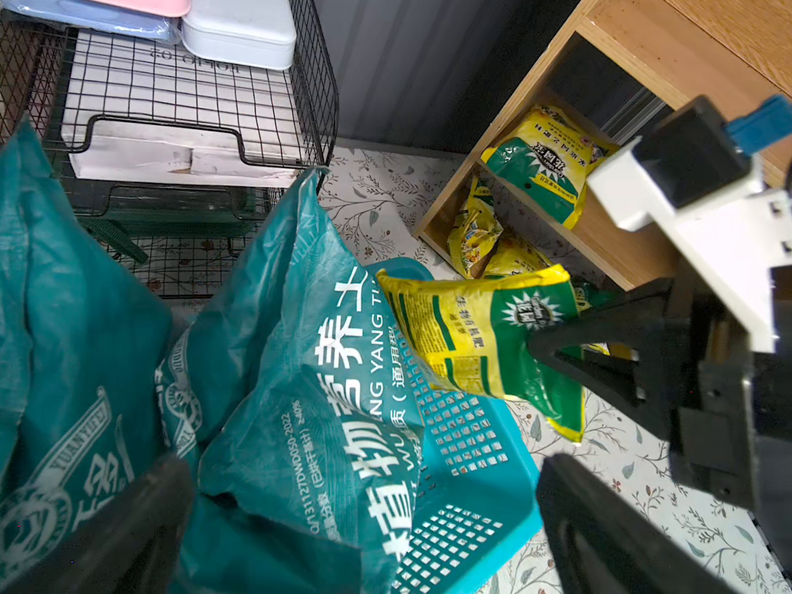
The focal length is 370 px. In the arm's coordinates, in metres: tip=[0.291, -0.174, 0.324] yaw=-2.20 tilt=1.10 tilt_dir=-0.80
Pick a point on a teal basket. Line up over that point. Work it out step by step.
Teal basket: at (476, 519)
Going straight down, the gripper lands at: (298, 499)
Gap right in the image ≈ 0.194 m
Gap up in the image ≈ -0.002 m
Image right, in the arm's axes = (cos(yaw), sin(yaw)) = (cos(-2.20), sin(-2.20)) = (-0.589, -0.808)
Image up, in the arm's axes = (-sin(yaw), cos(yaw)) = (0.808, -0.589)
Move = gap right * image right + gap up * image up = 0.194 * (-0.589, -0.808) + (-0.002) * (0.808, -0.589) = (-0.116, -0.156) m
New position = tip + move = (0.291, -0.174) + (-0.116, -0.156) = (0.175, -0.330) m
Distance to move = sqrt((-0.116)^2 + (-0.156)^2) = 0.194 m
Already lined up (within 0.02 m)? 0.194 >= 0.02, so no
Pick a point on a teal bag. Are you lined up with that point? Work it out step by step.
Teal bag: at (10, 423)
Going straight down, the gripper lands at: (298, 499)
Gap right in the image ≈ -0.097 m
Gap up in the image ≈ 0.013 m
Image right, in the arm's axes = (cos(yaw), sin(yaw)) = (cos(-2.20), sin(-2.20)) = (-0.589, -0.808)
Image up, in the arm's axes = (-sin(yaw), cos(yaw)) = (0.808, -0.589)
Move = gap right * image right + gap up * image up = -0.097 * (-0.589, -0.808) + 0.013 * (0.808, -0.589) = (0.068, 0.071) m
New position = tip + move = (0.291, -0.174) + (0.068, 0.071) = (0.359, -0.103) m
Distance to move = sqrt(0.068^2 + 0.071^2) = 0.098 m
Lined up (within 0.02 m)? 0.098 >= 0.02, so no
